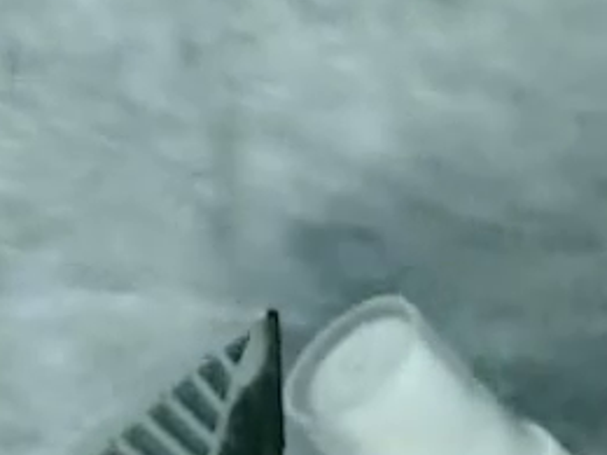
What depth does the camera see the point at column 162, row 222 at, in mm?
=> About 128 millimetres from the camera.
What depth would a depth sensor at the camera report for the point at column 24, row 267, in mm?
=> 132 millimetres or so.
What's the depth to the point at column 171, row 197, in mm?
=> Around 127 millimetres.
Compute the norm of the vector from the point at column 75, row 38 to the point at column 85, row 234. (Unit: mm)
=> It's about 24 millimetres.
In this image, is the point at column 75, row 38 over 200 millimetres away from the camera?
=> no
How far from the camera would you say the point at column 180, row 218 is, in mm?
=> That's 128 millimetres.
